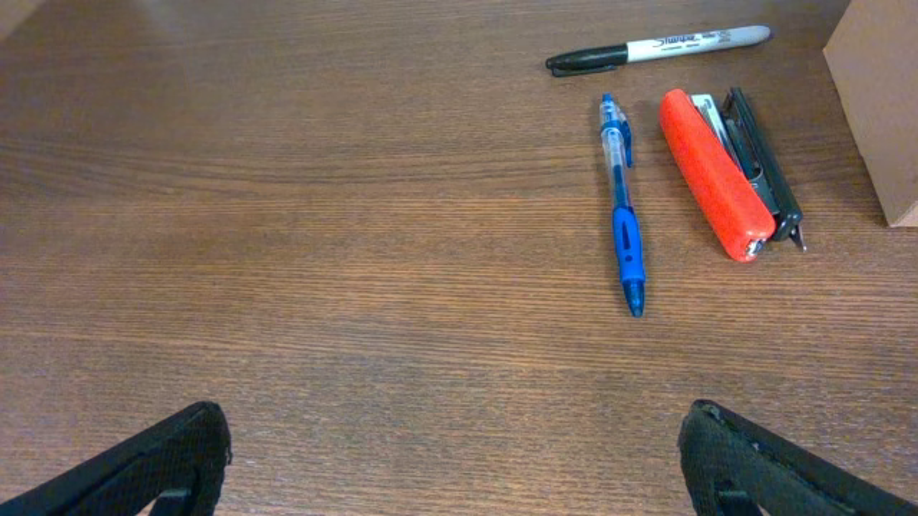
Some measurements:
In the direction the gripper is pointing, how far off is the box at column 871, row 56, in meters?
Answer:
approximately 0.186 meters
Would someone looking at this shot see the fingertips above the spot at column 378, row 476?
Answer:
yep
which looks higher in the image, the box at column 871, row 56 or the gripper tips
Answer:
the box at column 871, row 56
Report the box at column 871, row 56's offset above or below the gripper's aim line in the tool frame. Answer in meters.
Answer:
up by 0.061 meters
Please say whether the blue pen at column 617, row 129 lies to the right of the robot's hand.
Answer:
yep
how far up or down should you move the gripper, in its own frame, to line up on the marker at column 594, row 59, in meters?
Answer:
up by 0.056 meters
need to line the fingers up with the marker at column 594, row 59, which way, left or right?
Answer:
right
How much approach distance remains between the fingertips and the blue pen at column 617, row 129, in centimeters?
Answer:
approximately 19.4 centimeters
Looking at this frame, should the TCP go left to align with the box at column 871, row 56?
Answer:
nope
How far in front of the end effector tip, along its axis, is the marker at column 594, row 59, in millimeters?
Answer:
approximately 251 millimeters
